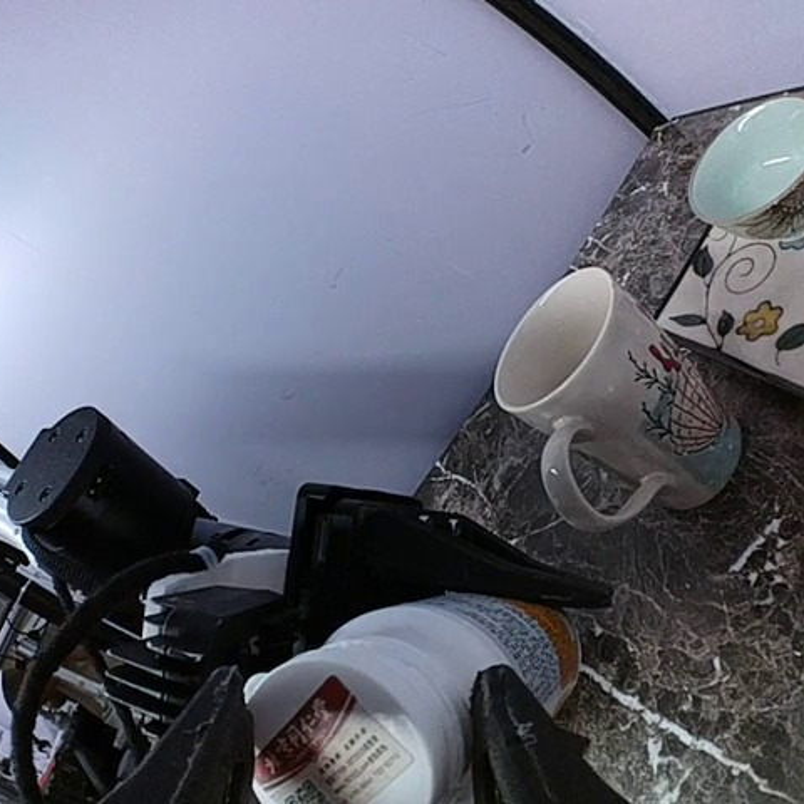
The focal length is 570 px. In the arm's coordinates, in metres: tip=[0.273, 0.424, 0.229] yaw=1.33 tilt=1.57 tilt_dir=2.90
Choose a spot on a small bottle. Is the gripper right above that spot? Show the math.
Small bottle: pixel (360, 719)
Where the gripper would land: (363, 694)
Gap right in the picture ≈ 0.004 m
Gap up in the picture ≈ -0.008 m
Picture right, in the arm's axes = (cos(yaw), sin(yaw)) = (cos(1.33), sin(1.33)) = (0.238, 0.971)
Picture up, in the arm's axes = (-sin(yaw), cos(yaw)) = (-0.971, 0.238)
Move = gap right * picture right + gap up * picture up = 0.004 * (0.238, 0.971) + (-0.008) * (-0.971, 0.238) = (0.009, 0.002) m
Goal = tip + move = (0.273, 0.424) + (0.009, 0.002) = (0.282, 0.426) m
Length of the move = sqrt(0.009^2 + 0.002^2) = 0.009 m
Lined up (within 0.02 m)? 0.009 < 0.02, so yes
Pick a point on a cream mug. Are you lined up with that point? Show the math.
Cream mug: pixel (590, 372)
Where the gripper would land: (363, 694)
Gap right in the picture ≈ 0.054 m
Gap up in the picture ≈ 0.170 m
Picture right, in the arm's axes = (cos(yaw), sin(yaw)) = (cos(1.33), sin(1.33)) = (0.238, 0.971)
Picture up, in the arm's axes = (-sin(yaw), cos(yaw)) = (-0.971, 0.238)
Move = gap right * picture right + gap up * picture up = 0.054 * (0.238, 0.971) + 0.170 * (-0.971, 0.238) = (-0.152, 0.093) m
Goal = tip + move = (0.273, 0.424) + (-0.152, 0.093) = (0.121, 0.517) m
Length of the move = sqrt((-0.152)^2 + 0.093^2) = 0.178 m
Lined up (within 0.02 m)? 0.178 >= 0.02, so no
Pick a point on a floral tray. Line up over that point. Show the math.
Floral tray: pixel (803, 314)
Where the gripper would land: (363, 694)
Gap right in the picture ≈ 0.171 m
Gap up in the picture ≈ 0.214 m
Picture right, in the arm's axes = (cos(yaw), sin(yaw)) = (cos(1.33), sin(1.33)) = (0.238, 0.971)
Picture up, in the arm's axes = (-sin(yaw), cos(yaw)) = (-0.971, 0.238)
Move = gap right * picture right + gap up * picture up = 0.171 * (0.238, 0.971) + 0.214 * (-0.971, 0.238) = (-0.167, 0.217) m
Goal = tip + move = (0.273, 0.424) + (-0.167, 0.217) = (0.106, 0.641) m
Length of the move = sqrt((-0.167)^2 + 0.217^2) = 0.274 m
Lined up already (within 0.02 m)? 0.274 >= 0.02, so no
